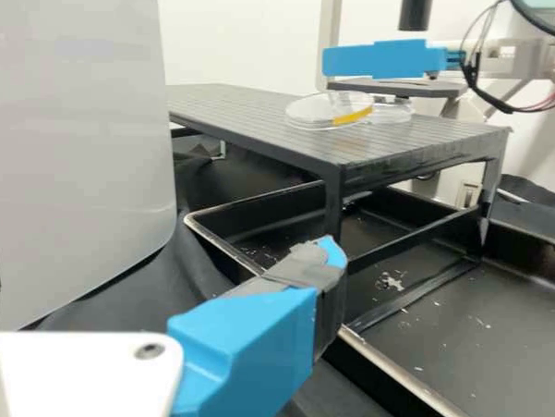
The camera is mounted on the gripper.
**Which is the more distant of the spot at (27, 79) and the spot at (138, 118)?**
The spot at (138, 118).

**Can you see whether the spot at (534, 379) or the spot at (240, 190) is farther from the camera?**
The spot at (240, 190).

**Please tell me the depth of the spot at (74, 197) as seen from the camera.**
Around 0.341 metres.

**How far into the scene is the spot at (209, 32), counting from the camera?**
Around 1.051 metres.

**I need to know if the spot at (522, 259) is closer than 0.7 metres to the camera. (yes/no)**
Yes.

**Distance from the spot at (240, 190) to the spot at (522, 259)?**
Around 0.387 metres.

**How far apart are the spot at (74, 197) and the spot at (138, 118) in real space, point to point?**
Around 0.094 metres.

